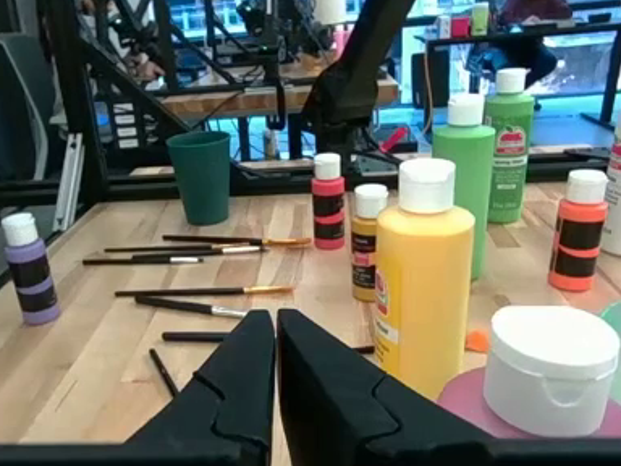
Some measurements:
### For this photo, is point (x=99, y=212) or point (x=181, y=267) closer to the camera? Tell me briefly.
Closer: point (x=181, y=267)

### Need depth of point (x=442, y=63) from the camera. Answer in m. Tell me briefly.
About 3.98 m.

### Depth reading at point (x=109, y=180) (m)? Answer in a sentence.
It's roughly 0.79 m from the lens.

### Who is nearer to the camera, point (x=201, y=148) or point (x=280, y=305)? Tell me briefly.
Point (x=280, y=305).

### Let me know the depth of point (x=473, y=63). Answer in m. Tell me briefly.
Estimated at 3.98 m.

